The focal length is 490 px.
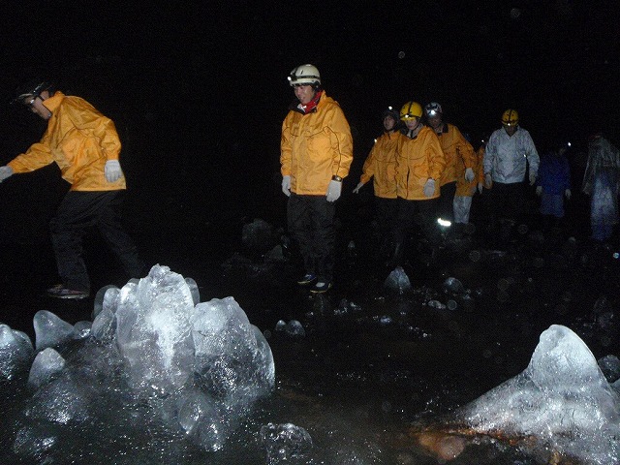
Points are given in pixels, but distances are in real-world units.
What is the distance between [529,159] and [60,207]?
636cm

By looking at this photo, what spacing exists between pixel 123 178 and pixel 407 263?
11.6 ft

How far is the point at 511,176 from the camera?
7469mm

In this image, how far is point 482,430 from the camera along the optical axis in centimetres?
249

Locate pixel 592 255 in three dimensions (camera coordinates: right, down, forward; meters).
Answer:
(3.96, 0.32, 6.87)

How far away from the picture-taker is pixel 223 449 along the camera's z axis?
2.34 m

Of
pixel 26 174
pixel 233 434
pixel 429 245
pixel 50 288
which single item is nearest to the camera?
pixel 233 434

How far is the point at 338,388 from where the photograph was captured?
9.62ft

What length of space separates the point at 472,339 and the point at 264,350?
1.66 metres

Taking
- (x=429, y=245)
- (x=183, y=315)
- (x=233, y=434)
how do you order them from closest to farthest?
(x=233, y=434) < (x=183, y=315) < (x=429, y=245)

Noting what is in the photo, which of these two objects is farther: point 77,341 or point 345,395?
point 77,341

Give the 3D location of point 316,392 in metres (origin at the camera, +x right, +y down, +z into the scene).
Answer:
(0.04, 0.94, 2.88)

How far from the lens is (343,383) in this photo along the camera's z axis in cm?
301

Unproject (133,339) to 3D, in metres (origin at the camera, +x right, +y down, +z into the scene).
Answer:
(-1.08, 0.65, 2.98)

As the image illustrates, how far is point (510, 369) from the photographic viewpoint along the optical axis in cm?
321

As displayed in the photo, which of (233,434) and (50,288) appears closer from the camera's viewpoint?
(233,434)

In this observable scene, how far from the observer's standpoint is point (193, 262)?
19.7ft

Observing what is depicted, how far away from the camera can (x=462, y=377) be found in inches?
122

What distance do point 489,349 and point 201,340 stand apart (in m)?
2.05

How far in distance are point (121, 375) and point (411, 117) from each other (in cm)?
448

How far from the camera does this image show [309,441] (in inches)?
93.2

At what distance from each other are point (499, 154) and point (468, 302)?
375 centimetres

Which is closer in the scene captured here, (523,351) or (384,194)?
(523,351)
